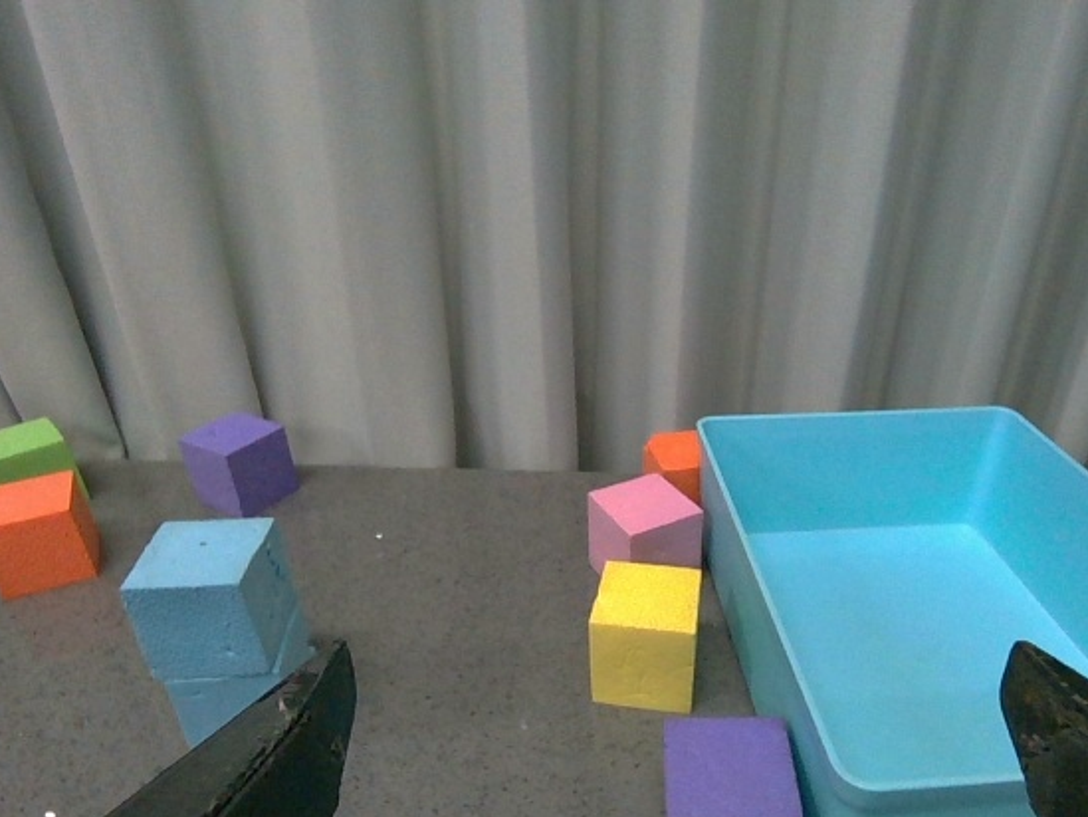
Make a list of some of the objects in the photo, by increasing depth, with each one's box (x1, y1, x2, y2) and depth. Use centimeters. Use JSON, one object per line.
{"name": "blue cube", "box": [121, 518, 305, 682], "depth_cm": 37.1}
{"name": "yellow cube", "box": [589, 561, 702, 714], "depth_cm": 43.1}
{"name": "pink cube", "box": [589, 474, 704, 571], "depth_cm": 52.4}
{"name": "orange cube", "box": [642, 430, 702, 506], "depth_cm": 60.7}
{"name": "purple cube", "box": [178, 412, 297, 518], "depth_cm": 62.9}

